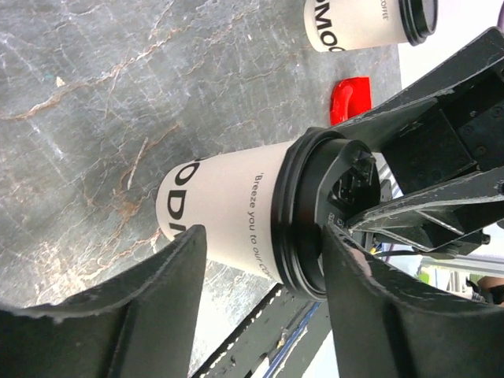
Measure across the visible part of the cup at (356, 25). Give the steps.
Physical span ≈ 12.8 cm
Endpoints: (305, 25), (435, 25)
Apparent span = 435 - 305 = 130 px
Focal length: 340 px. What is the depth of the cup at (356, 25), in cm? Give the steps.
Distance from the camera = focal length × physical span / apparent span = 340 × 12.8 / 130 = 33.5 cm
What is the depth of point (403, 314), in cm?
6.0
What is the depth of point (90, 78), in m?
0.18
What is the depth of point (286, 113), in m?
0.34
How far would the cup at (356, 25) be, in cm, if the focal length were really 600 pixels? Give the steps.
Distance from the camera = focal length × physical span / apparent span = 600 × 12.8 / 130 = 59.1 cm
